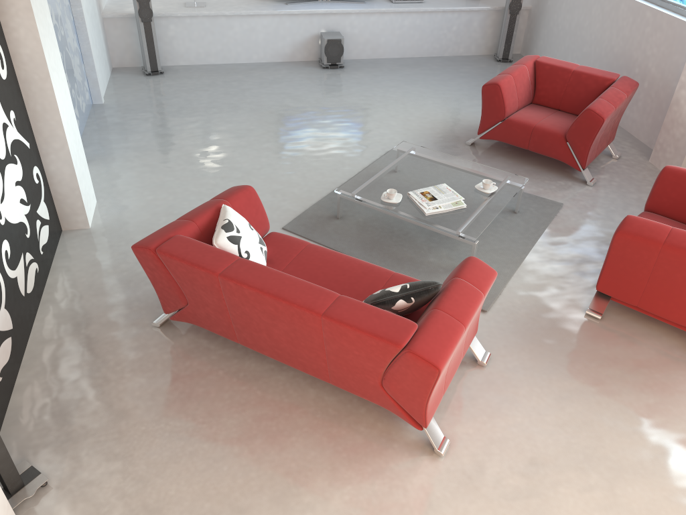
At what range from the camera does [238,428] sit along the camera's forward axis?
310cm

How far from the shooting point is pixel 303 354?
121 inches

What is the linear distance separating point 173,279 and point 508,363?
6.56 feet

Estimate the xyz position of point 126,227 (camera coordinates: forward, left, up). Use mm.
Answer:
(4567, 1666, 229)

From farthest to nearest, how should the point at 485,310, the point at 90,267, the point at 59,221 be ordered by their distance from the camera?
1. the point at 59,221
2. the point at 90,267
3. the point at 485,310

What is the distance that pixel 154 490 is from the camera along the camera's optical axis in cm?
280

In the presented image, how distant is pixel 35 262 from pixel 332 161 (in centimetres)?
273

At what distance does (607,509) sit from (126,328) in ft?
9.29

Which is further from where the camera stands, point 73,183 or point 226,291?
point 73,183

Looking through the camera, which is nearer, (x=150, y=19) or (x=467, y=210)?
(x=467, y=210)

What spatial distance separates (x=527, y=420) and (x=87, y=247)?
3230mm

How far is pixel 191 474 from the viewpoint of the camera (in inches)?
113

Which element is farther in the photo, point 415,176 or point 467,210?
point 415,176

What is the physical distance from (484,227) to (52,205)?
3.11 meters

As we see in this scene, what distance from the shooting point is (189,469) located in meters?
2.90

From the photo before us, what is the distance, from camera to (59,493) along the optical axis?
109 inches

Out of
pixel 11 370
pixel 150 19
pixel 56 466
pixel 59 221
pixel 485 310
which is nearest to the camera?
pixel 56 466

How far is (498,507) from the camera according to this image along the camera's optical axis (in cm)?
279

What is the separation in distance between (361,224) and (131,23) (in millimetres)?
4467

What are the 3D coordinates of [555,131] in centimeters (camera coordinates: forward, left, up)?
(533, -191, 113)

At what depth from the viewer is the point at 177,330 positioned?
3674mm

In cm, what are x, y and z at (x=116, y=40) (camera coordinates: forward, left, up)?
(724, 276, 264)

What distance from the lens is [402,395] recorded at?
9.35ft
